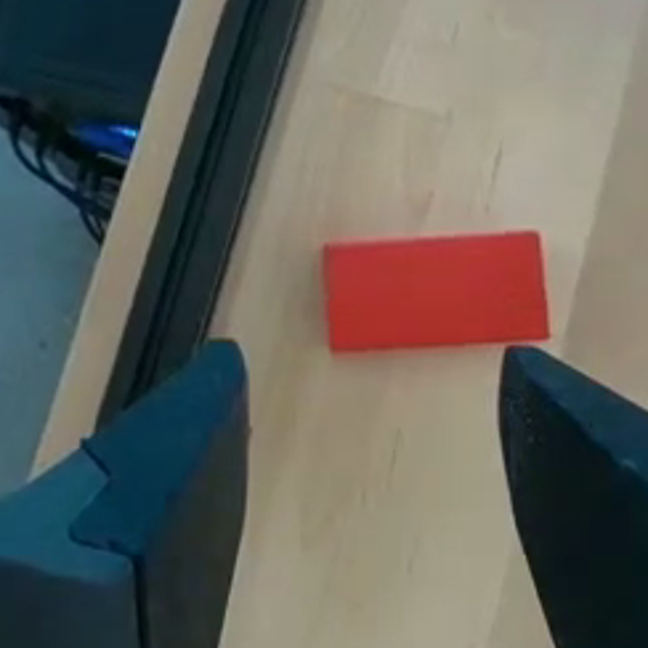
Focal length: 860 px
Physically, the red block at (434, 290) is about 0.061 m in length.
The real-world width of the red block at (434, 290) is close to 0.030 m.
